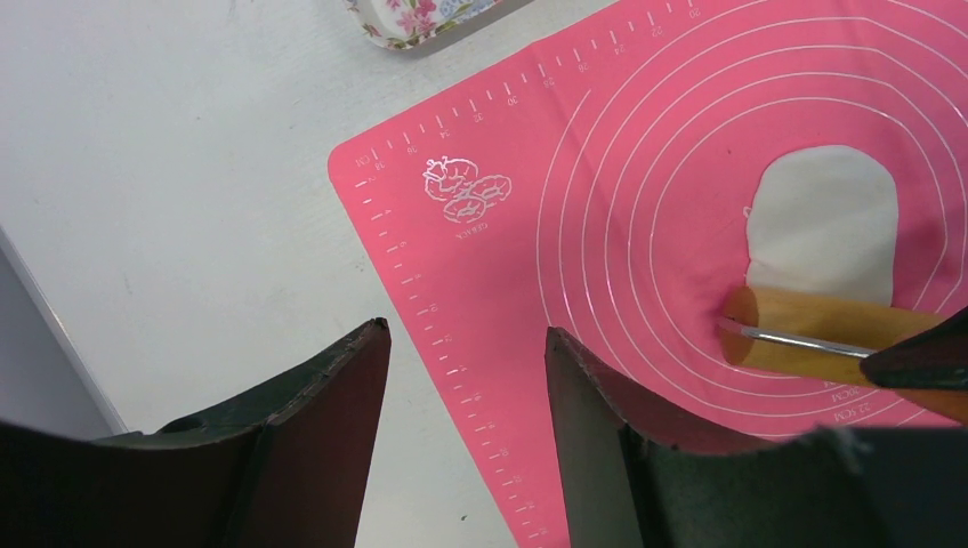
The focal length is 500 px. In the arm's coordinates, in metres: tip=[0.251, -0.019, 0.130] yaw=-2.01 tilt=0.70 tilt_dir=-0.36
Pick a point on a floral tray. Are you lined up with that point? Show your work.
Floral tray: pixel (401, 23)
Going straight down, the gripper lands at: (489, 268)
Offset right in the picture ≈ -0.045 m
Offset up in the picture ≈ 0.125 m
Picture right, in the arm's axes = (cos(yaw), sin(yaw)) = (cos(-2.01), sin(-2.01)) = (-0.425, -0.905)
Picture up, in the arm's axes = (-sin(yaw), cos(yaw)) = (0.905, -0.425)
Move = offset right × picture right + offset up × picture up = -0.045 × (-0.425, -0.905) + 0.125 × (0.905, -0.425) = (0.132, -0.012) m
Goal = tip + move = (0.251, -0.019) + (0.132, -0.012) = (0.383, -0.031) m
Length of the move = √(0.132² + (-0.012)²) = 0.133 m
Lined up (within 0.02 m)? 0.133 ≥ 0.02, so no
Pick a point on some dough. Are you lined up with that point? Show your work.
Dough: pixel (821, 227)
Going straight down, the gripper lands at: (489, 268)
Offset right in the picture ≈ 0.171 m
Offset up in the picture ≈ 0.025 m
Picture right, in the arm's axes = (cos(yaw), sin(yaw)) = (cos(-2.01), sin(-2.01)) = (-0.425, -0.905)
Picture up, in the arm's axes = (-sin(yaw), cos(yaw)) = (0.905, -0.425)
Move = offset right × picture right + offset up × picture up = 0.171 × (-0.425, -0.905) + 0.025 × (0.905, -0.425) = (-0.050, -0.165) m
Goal = tip + move = (0.251, -0.019) + (-0.050, -0.165) = (0.201, -0.184) m
Length of the move = √((-0.050)² + (-0.165)²) = 0.172 m
Lined up (within 0.02 m)? 0.172 ≥ 0.02, so no
